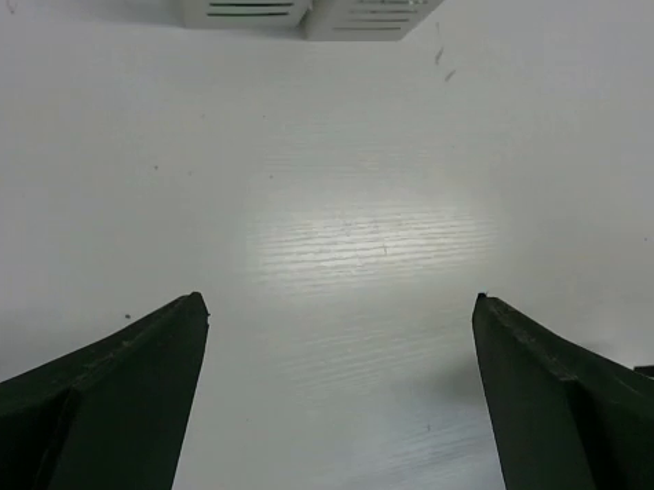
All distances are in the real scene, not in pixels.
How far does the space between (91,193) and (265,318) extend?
5.00 inches

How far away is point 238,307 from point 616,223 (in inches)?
12.90

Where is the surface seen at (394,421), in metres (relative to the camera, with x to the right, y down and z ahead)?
(0.047, 0.123, 0.372)

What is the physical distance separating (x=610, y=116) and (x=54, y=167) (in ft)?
1.418

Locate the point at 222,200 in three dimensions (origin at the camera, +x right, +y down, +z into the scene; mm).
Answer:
(-66, -28, 345)

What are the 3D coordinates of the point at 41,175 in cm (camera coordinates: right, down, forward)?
(-16.1, -3.9, 31.4)

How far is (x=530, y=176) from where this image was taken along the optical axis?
42.3 cm

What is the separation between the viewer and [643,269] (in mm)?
456

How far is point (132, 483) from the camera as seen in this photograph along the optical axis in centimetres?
10.6

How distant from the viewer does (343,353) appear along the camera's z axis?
36.3 cm

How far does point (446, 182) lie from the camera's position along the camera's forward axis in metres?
0.398

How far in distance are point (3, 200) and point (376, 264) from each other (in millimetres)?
227

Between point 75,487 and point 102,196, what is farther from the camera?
point 102,196

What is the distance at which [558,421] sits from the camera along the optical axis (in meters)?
0.086

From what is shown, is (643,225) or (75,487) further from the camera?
(643,225)

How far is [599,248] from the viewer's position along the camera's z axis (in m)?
0.441

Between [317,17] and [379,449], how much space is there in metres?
0.288

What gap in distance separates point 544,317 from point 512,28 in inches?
9.25

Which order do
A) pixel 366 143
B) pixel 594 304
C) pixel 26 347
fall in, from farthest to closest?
pixel 594 304
pixel 366 143
pixel 26 347

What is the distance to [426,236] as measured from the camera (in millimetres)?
389

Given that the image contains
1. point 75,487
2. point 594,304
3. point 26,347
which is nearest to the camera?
point 75,487

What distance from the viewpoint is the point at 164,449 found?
12.3 cm

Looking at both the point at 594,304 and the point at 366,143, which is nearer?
the point at 366,143
